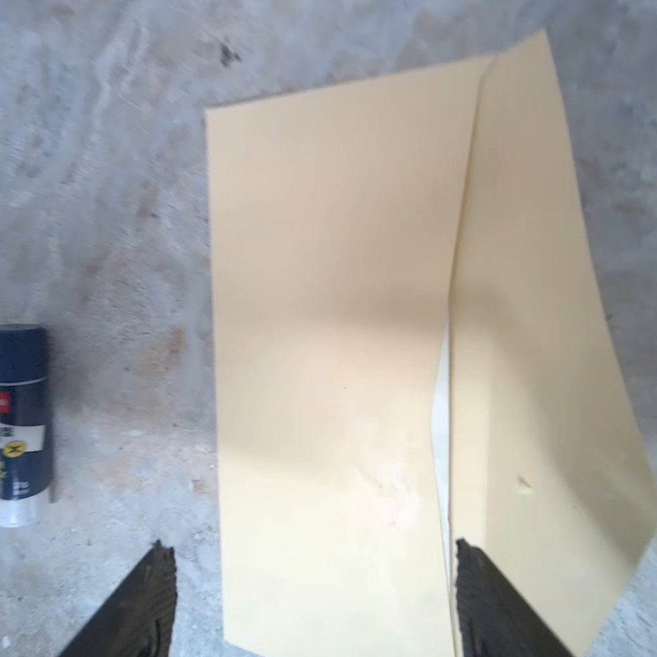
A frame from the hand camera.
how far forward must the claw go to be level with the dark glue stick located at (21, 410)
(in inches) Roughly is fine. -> The dark glue stick located at (21, 410) is 5in ahead.
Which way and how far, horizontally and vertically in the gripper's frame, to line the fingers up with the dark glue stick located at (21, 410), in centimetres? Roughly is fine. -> In the gripper frame, pointing the fingers straight at the dark glue stick located at (21, 410) calls for a shift of 15cm to the left and 5cm down.
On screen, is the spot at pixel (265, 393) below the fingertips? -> No.
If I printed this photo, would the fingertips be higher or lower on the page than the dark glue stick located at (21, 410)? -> In the photo, the fingertips appear lower than the dark glue stick located at (21, 410).
